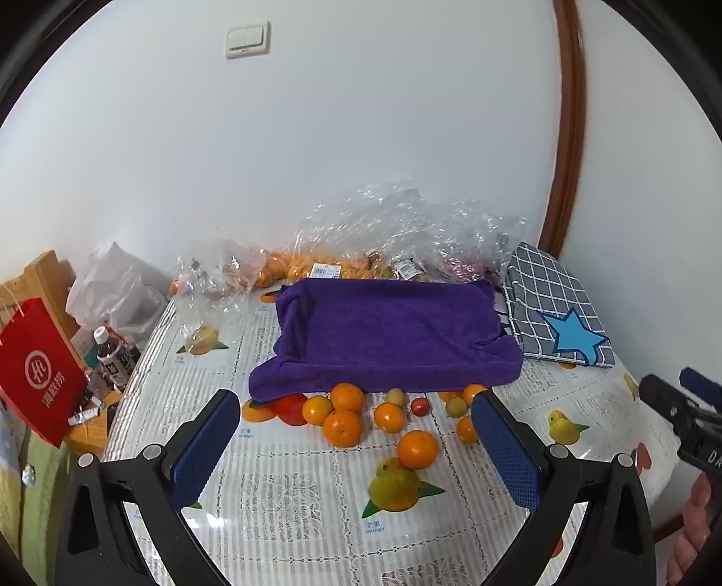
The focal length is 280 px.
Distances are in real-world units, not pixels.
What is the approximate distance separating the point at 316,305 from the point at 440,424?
277 mm

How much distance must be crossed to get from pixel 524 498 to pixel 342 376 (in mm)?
277

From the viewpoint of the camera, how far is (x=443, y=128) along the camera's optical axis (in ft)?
1.627

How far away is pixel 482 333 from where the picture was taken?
0.427 metres

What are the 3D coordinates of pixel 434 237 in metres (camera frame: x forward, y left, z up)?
(0.551, -0.163, 0.156)

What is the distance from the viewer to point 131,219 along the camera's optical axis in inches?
18.99

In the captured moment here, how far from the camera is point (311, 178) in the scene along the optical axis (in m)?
0.528

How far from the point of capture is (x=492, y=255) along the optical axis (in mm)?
498

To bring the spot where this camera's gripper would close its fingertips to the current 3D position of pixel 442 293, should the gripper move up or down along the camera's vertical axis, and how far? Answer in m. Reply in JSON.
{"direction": "up", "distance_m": 0.069}

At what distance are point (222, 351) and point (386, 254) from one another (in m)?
0.359

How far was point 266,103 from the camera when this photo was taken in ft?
1.367

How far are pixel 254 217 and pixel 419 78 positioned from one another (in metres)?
0.478

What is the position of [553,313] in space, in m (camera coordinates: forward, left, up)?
(0.453, -0.394, -0.003)

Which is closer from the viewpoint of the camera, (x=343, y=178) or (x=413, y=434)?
(x=413, y=434)

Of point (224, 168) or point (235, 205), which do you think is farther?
point (235, 205)

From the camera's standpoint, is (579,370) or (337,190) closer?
(579,370)

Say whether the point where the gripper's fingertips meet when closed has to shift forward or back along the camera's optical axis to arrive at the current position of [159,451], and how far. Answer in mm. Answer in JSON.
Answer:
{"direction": "back", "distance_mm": 72}

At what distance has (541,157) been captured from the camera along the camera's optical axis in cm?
54.2

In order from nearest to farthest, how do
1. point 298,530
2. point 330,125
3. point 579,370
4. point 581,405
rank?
point 298,530
point 581,405
point 579,370
point 330,125

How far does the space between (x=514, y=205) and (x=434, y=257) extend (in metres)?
0.330

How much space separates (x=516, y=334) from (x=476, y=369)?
14.6 centimetres

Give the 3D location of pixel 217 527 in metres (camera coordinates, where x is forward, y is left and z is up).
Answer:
(0.181, 0.134, -0.208)

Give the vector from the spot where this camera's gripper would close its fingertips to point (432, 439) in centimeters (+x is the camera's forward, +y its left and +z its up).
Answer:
(12.2, -7.7, -9.5)

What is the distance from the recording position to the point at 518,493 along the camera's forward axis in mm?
61

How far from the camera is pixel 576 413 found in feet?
0.968

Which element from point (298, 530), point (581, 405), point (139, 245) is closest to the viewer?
point (298, 530)

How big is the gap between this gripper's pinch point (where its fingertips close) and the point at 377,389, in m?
0.213
